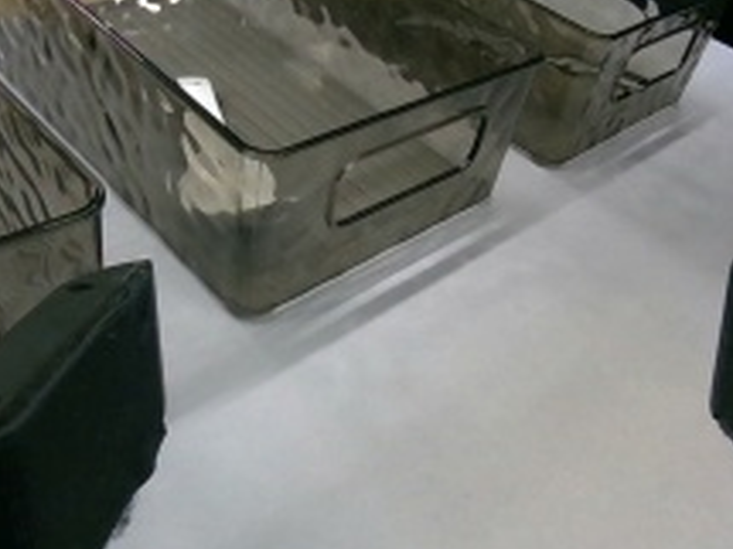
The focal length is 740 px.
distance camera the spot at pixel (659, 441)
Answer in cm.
26.7
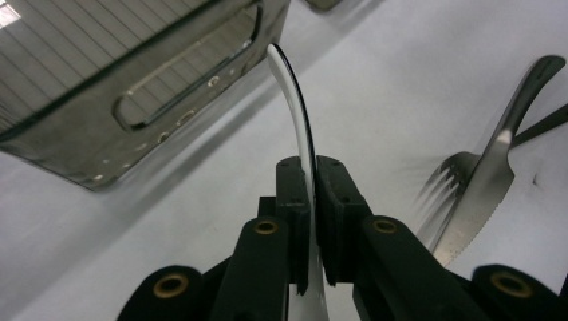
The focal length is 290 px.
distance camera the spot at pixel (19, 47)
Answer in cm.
16.6
